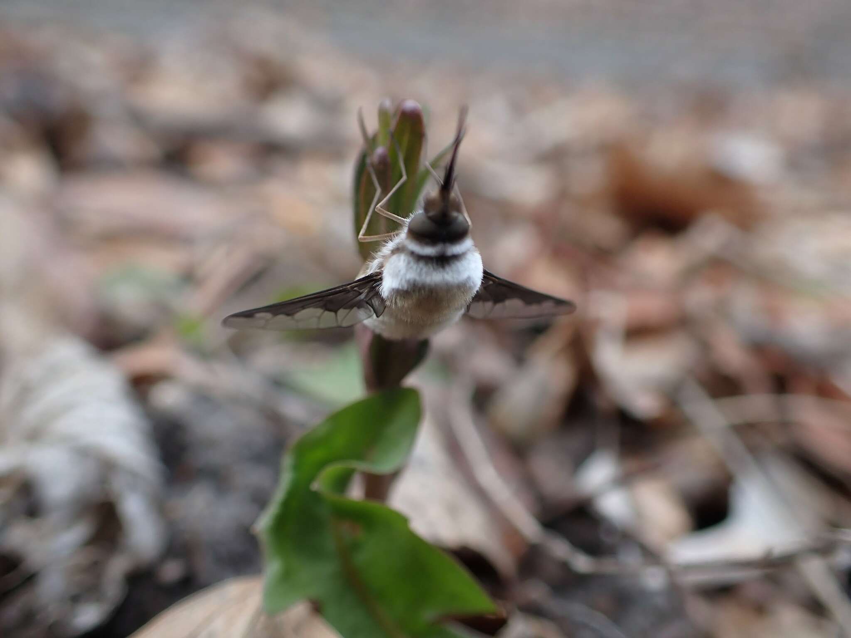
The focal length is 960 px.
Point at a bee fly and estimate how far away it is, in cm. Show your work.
Location: (414, 276)
Endpoints: (222, 322), (569, 301)
Size in pixels = √((569 - 222)² + (322 - 301)²) = 348 px
Actual size ≈ 2.3 cm
Depth = focal length × actual size / size in pixels = 960 × 2.3 / 348 = 6.3 cm
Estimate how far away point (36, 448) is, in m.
0.08
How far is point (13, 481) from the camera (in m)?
0.08
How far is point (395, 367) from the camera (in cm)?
7.1
